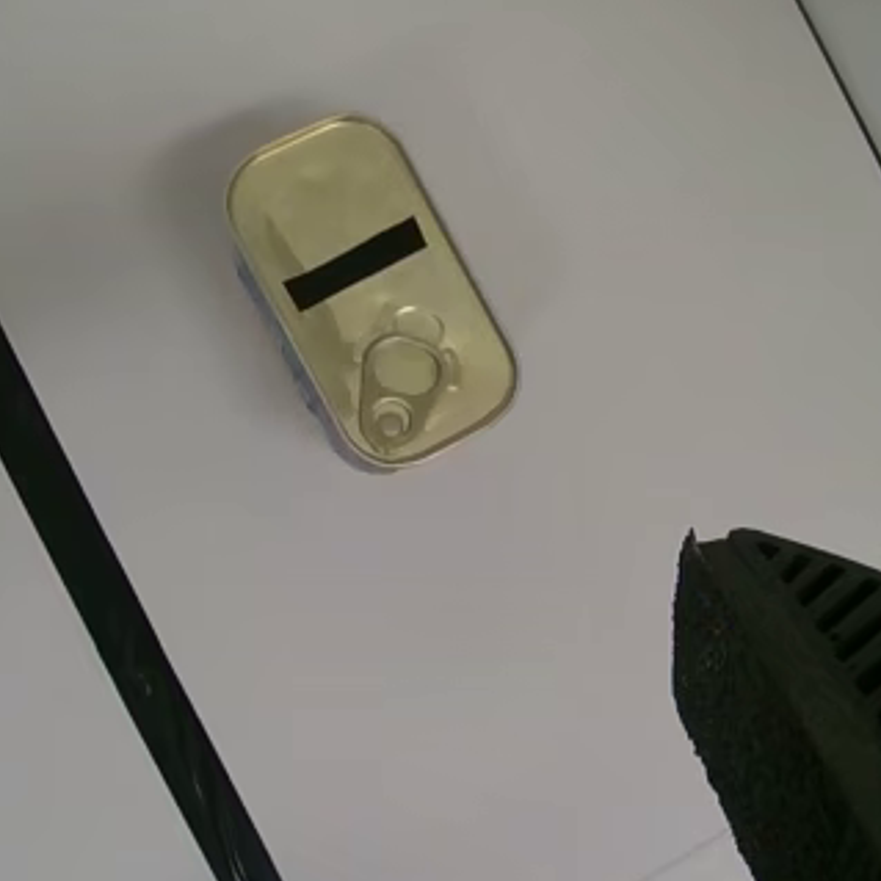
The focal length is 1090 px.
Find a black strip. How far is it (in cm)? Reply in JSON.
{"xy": [396, 241], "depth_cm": 31.3}
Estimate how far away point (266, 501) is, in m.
0.348
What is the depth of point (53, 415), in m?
0.341
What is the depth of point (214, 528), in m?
0.345
